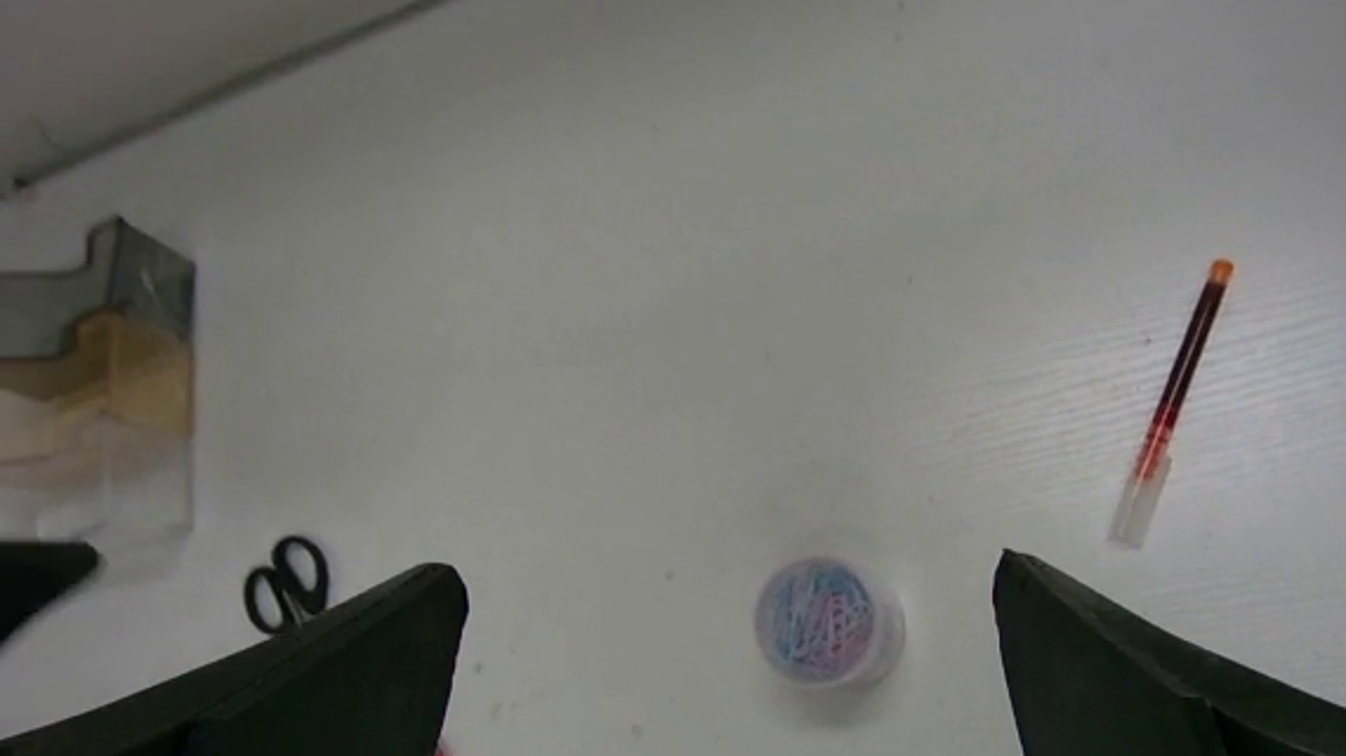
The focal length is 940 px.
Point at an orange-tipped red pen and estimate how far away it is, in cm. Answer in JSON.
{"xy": [1135, 512], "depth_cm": 42.8}
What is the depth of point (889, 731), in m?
0.44
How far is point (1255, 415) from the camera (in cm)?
42.0
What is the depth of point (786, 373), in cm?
50.9
